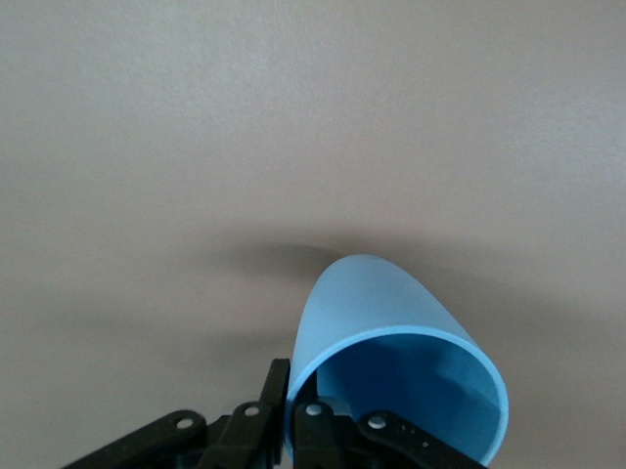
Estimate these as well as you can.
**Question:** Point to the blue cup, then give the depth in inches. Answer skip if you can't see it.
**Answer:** 381,313, 5.1 inches

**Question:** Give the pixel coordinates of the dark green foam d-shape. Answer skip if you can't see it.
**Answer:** skip

